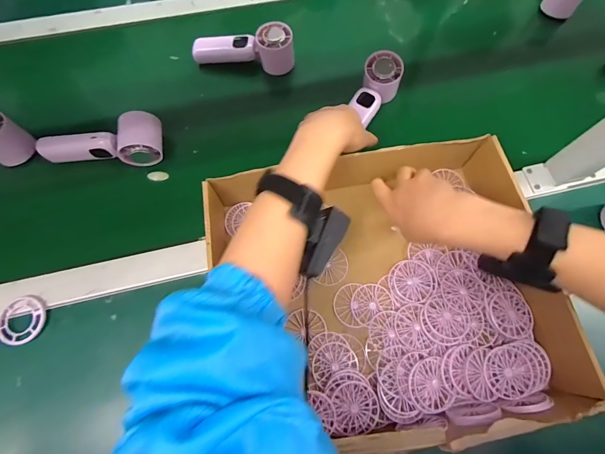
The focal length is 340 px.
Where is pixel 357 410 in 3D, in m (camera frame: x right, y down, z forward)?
(0.058, 0.188, 0.358)

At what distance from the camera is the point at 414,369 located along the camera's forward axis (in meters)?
0.356

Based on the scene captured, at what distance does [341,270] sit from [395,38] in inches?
22.99

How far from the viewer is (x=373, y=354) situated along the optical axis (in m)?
0.388

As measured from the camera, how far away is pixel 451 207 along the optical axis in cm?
31.6

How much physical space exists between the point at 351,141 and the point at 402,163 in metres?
0.083

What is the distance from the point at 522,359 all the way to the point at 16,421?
21.24 inches

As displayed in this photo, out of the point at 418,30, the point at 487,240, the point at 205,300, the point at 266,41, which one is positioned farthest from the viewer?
the point at 418,30

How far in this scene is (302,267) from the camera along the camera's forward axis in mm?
313

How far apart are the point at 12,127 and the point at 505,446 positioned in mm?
714

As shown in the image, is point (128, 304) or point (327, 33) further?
point (327, 33)

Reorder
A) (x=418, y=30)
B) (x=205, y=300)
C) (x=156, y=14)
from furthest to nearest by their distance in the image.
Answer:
(x=418, y=30) → (x=156, y=14) → (x=205, y=300)

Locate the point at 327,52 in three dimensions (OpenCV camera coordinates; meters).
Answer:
(0.060, -0.406, 0.757)

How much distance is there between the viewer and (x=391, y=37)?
72.4 centimetres

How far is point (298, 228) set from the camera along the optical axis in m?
0.279

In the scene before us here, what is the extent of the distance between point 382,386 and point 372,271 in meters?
0.130

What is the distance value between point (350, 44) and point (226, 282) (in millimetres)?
702

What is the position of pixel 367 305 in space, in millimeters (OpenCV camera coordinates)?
(78, 92, 402)

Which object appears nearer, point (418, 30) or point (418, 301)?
point (418, 301)

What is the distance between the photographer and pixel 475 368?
35.8 centimetres

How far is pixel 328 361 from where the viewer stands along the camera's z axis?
382 millimetres

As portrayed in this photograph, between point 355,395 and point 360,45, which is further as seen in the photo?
point 360,45

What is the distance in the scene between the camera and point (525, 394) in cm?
34.9
